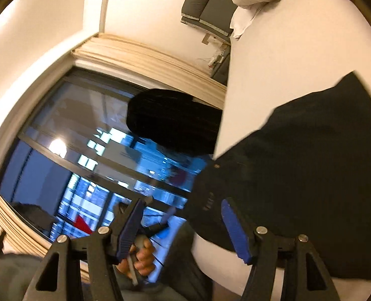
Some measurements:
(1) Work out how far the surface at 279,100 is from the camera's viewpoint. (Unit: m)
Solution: 0.281 meters
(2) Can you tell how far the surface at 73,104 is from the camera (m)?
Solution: 1.885 meters
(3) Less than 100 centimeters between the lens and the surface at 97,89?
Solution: No
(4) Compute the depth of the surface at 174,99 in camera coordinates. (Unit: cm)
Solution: 149.2 centimeters
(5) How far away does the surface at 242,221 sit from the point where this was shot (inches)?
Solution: 3.6 inches
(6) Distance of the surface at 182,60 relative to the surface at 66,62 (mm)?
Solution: 1956 millimeters
